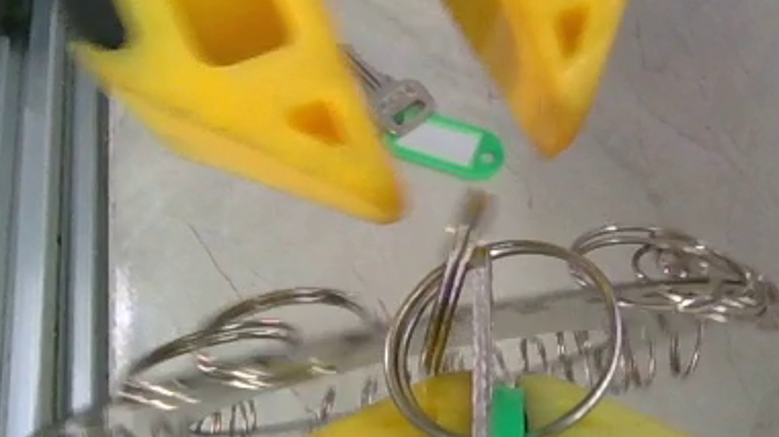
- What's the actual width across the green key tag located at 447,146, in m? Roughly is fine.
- 0.02 metres
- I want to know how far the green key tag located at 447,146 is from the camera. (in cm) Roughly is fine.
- 31 centimetres
